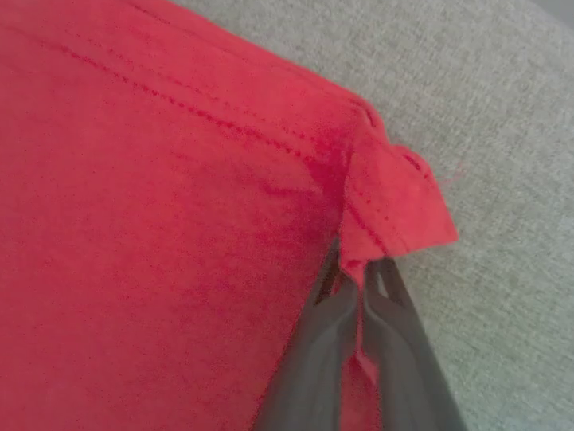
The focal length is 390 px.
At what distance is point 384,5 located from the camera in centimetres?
10.1

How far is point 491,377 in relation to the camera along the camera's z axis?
8.7 centimetres

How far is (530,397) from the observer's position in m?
0.09

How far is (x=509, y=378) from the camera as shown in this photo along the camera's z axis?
0.287 ft

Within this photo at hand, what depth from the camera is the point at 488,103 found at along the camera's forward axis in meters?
0.10

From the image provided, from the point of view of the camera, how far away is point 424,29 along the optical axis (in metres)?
0.10

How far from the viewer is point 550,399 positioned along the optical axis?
0.09 m

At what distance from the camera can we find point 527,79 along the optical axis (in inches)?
3.79
